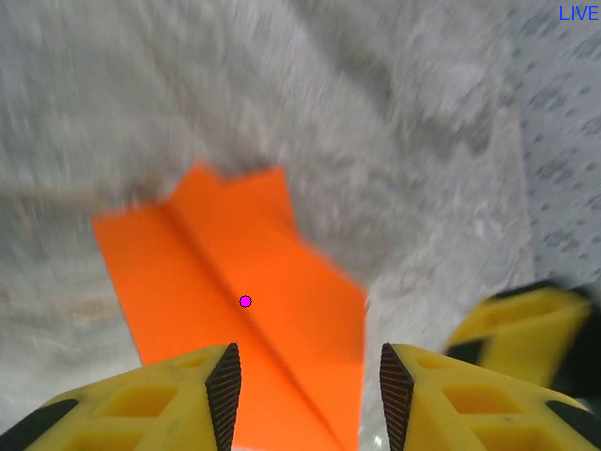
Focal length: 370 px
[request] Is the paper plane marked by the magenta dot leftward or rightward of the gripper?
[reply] left
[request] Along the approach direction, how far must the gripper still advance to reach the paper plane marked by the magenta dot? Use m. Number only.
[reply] 0.071
